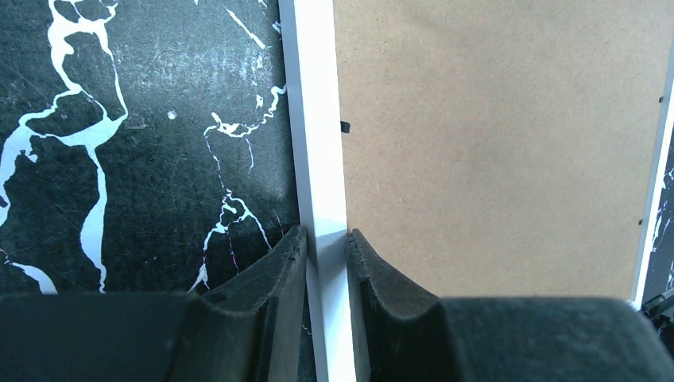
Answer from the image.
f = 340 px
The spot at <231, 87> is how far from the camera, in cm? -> About 12.6 centimetres from the camera.
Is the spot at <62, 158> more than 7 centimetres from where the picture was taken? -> yep
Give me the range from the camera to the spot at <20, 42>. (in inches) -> Looks like 3.8 inches.
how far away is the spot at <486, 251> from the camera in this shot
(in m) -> Somewhere near 0.205 metres.
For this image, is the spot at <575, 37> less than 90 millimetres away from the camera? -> nope
